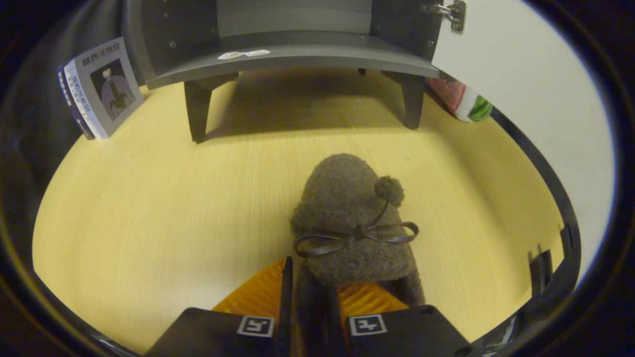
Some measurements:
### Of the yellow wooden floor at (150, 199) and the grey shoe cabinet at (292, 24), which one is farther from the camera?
the grey shoe cabinet

